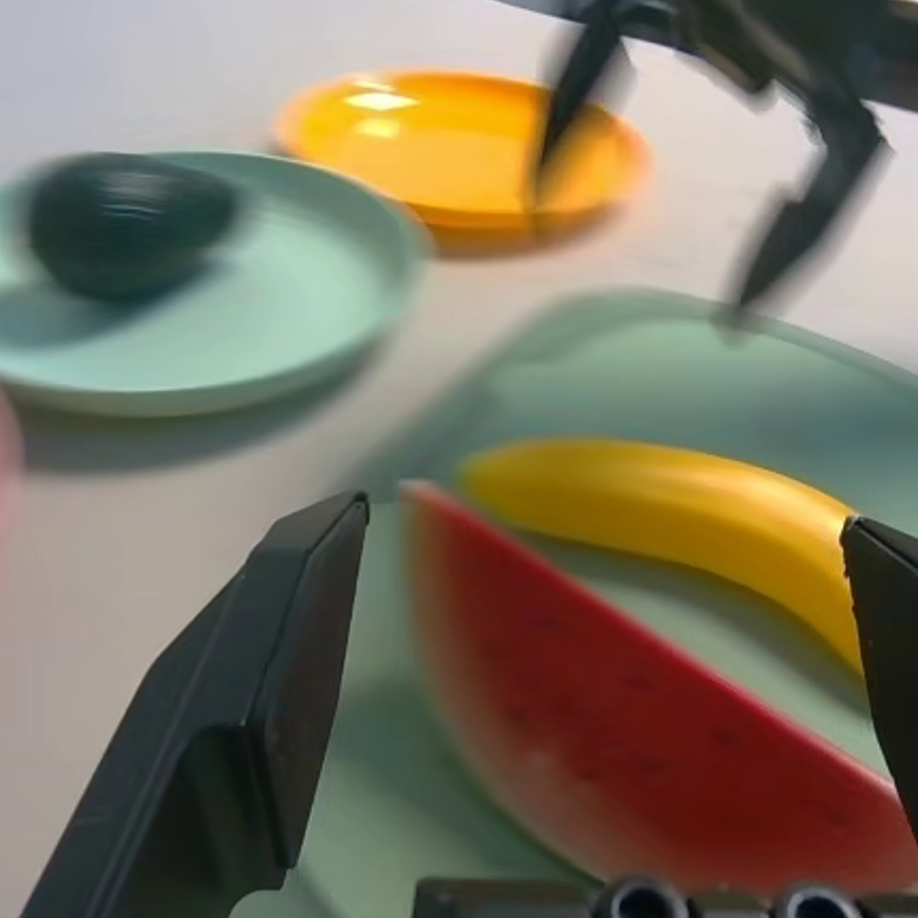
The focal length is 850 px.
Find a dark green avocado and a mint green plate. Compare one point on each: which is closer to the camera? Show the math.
Dark green avocado: pixel (120, 229), depth ≈ 33.0 cm
Mint green plate: pixel (314, 274), depth ≈ 38.6 cm
Depths: 33.0 < 38.6
Answer: dark green avocado
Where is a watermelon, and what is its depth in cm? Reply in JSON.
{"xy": [643, 765], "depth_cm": 17.6}
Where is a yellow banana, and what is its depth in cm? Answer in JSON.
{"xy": [722, 517], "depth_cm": 25.9}
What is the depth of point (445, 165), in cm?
48.3
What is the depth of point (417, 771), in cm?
22.0
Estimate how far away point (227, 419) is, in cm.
31.9
